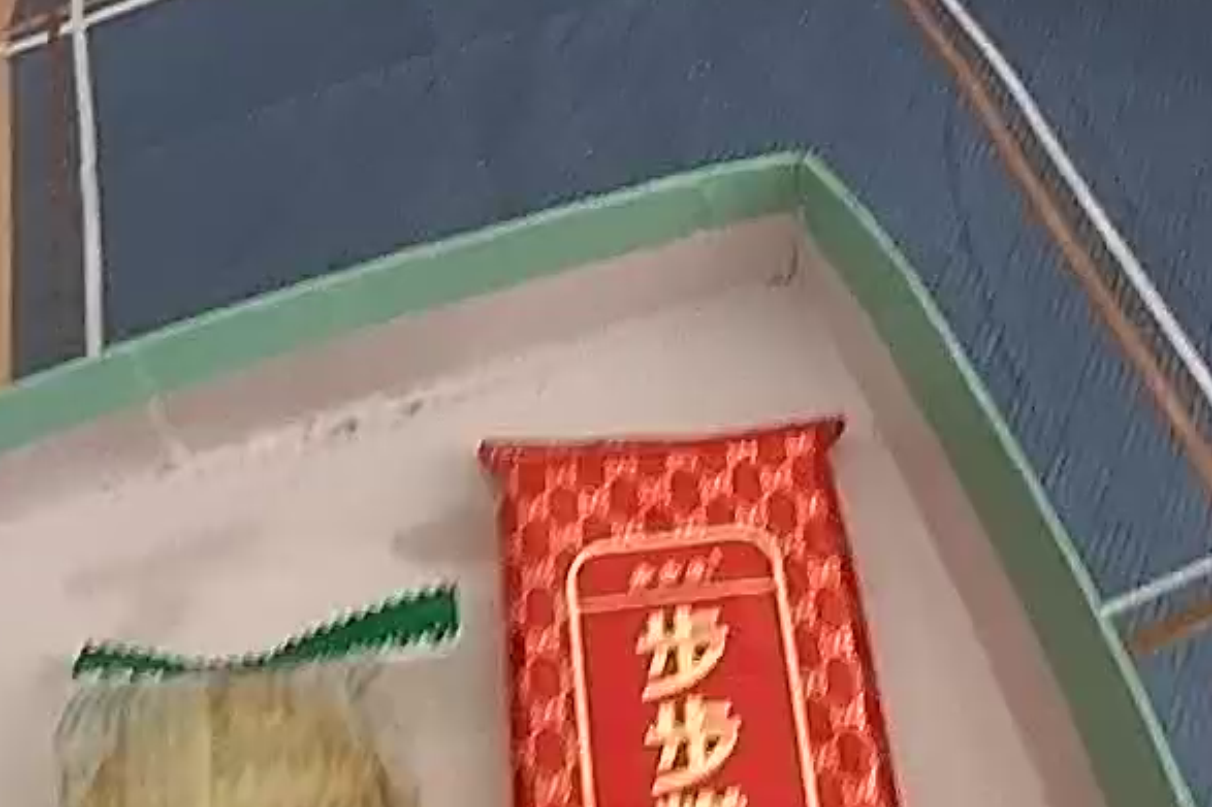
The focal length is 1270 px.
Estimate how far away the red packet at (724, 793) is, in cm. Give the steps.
Physical size ≈ 5.3 cm
Opposite edges: (515, 804), (892, 786)
Size in pixels = √((892 - 515)² + (804 - 786)²) = 377 px
Distance = focal length × physical size / size in pixels = 1270 × 5.3 / 377 = 17.9 cm
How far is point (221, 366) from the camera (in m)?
0.21
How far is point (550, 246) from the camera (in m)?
0.21
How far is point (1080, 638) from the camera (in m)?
0.16
